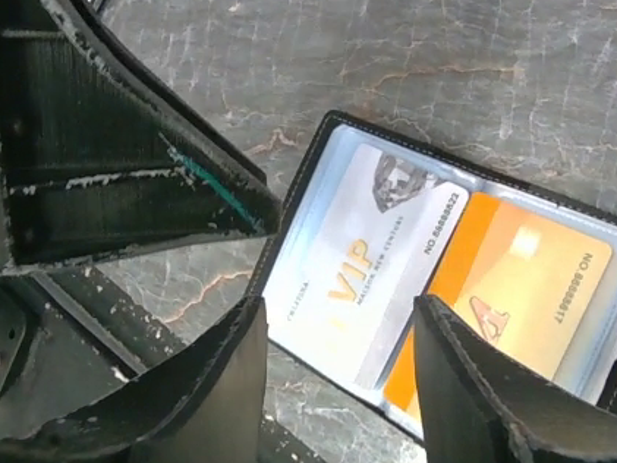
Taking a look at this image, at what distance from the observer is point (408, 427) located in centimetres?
23.5

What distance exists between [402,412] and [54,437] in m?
0.18

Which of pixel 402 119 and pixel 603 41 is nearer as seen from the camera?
pixel 603 41

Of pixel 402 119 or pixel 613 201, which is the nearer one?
pixel 613 201

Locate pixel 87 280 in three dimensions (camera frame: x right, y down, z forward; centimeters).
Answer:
(-12.6, 2.8, 36.9)

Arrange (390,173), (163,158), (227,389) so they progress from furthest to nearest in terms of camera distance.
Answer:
(390,173) > (163,158) > (227,389)

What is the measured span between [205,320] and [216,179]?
0.435 feet

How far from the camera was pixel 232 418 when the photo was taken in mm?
96

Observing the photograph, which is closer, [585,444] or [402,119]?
[585,444]

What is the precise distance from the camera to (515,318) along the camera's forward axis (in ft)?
0.70

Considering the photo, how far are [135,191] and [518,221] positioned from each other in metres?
0.13

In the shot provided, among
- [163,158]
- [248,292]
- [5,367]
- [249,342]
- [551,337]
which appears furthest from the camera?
[5,367]

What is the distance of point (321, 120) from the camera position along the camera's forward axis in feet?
0.91

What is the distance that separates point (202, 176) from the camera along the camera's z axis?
0.627ft

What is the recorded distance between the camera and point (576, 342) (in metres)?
0.20

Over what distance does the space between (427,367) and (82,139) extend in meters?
0.11

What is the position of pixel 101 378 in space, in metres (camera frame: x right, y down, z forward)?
(-0.110, 0.079, 0.343)

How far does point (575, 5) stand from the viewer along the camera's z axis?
22.8 cm

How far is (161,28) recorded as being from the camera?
0.36 m

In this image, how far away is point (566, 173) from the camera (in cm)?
22.1

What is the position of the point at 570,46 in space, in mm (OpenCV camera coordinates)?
(96, -68, 227)

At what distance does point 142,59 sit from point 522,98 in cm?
22.5

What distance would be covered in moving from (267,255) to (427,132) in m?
0.09
